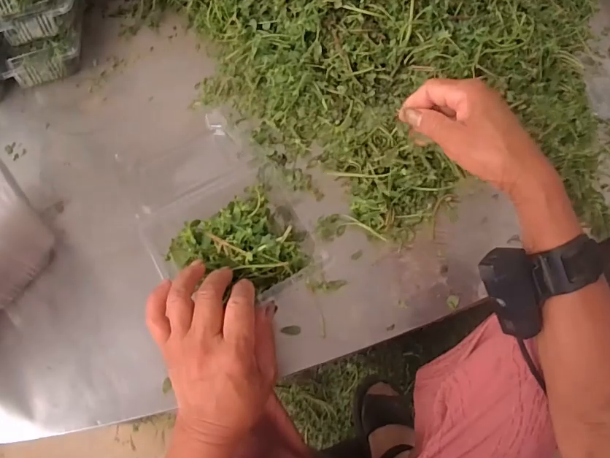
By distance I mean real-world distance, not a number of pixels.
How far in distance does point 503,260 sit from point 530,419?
15.8 cm

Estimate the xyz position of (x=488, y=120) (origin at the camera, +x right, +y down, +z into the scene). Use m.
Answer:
(0.132, -0.077, 0.297)

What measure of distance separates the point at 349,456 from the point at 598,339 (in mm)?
469

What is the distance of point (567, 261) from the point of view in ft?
0.94

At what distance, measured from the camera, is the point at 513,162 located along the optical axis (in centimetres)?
29.2

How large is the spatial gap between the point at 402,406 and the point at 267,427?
0.24m

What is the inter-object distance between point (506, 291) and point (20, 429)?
43.6 cm

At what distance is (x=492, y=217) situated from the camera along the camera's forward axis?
437 mm

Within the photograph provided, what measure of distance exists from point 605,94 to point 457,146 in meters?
0.45

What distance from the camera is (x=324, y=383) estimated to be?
110.7cm

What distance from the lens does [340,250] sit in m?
0.42

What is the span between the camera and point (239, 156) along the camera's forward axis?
18.26 inches

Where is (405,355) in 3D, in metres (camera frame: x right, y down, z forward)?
(0.244, 0.311, 1.054)

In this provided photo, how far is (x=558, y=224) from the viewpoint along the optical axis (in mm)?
287

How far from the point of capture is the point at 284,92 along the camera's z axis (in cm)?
49.1

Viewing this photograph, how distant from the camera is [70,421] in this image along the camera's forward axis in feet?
1.11

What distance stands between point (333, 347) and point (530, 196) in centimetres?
20.7

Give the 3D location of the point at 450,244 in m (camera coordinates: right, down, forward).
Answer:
(0.143, 0.016, 0.426)
